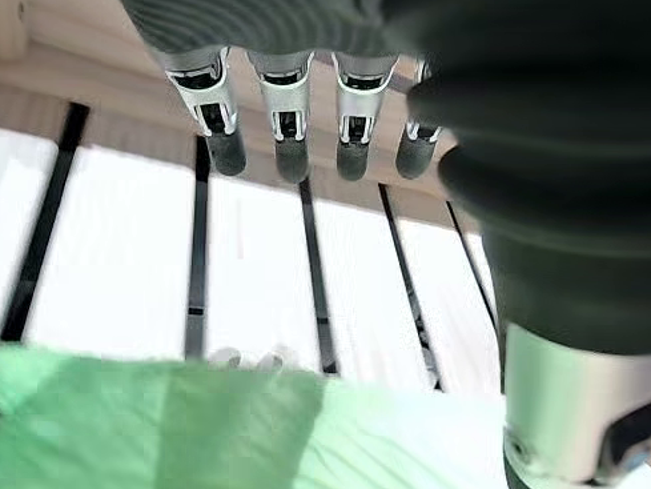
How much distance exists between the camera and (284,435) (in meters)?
0.217

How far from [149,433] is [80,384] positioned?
0.129 feet

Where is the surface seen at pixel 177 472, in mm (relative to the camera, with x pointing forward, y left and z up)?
(186, 68, -105)

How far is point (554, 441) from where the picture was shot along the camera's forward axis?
3.35 inches

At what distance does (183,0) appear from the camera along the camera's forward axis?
0.075m

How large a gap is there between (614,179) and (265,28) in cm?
6.4

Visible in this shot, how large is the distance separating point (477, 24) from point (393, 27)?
0.046ft

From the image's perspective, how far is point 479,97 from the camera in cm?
5.6

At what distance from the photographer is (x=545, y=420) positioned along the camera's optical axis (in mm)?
83

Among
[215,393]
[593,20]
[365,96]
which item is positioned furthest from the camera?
[215,393]

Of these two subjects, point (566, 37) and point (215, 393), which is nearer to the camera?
point (566, 37)

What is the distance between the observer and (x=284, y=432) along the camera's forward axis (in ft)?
0.716

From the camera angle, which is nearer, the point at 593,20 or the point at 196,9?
the point at 593,20

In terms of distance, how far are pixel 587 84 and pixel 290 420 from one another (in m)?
0.215

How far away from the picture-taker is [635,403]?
7.6 cm

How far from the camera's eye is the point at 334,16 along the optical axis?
0.237 feet

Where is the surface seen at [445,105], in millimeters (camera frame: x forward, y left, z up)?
(61, -17, 20)

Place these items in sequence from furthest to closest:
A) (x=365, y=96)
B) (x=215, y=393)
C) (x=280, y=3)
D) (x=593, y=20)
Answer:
1. (x=215, y=393)
2. (x=365, y=96)
3. (x=280, y=3)
4. (x=593, y=20)

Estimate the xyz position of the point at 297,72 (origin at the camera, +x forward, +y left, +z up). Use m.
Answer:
(0.133, 0.009, 0.053)

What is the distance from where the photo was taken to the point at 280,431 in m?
0.218

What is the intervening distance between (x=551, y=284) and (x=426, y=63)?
1.56 inches
